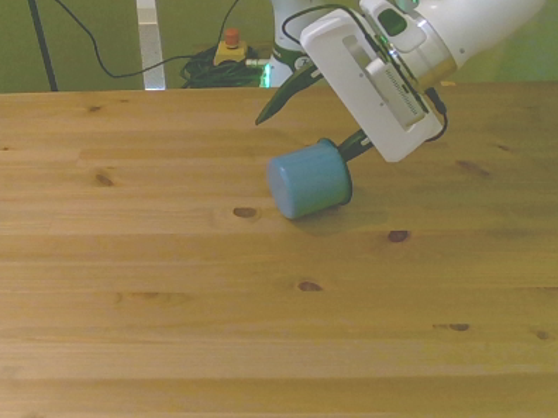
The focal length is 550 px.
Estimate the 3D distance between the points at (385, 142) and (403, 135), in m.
0.023
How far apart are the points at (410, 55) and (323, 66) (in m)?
0.096
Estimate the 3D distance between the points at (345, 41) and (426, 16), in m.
0.090
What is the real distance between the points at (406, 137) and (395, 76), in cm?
8.4
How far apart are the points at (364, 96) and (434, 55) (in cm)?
8.9
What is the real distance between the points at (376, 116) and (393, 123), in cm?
2.3
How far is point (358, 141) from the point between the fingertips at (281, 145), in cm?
9.4
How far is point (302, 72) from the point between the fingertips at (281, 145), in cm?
9.6
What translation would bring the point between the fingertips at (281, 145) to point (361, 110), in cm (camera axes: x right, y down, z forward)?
9.1, -4.3, -3.7
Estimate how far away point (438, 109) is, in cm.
66.8
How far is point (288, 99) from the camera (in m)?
0.660
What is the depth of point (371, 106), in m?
0.654
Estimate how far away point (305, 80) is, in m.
0.652
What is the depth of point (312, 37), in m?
0.626
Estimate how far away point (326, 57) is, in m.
0.634
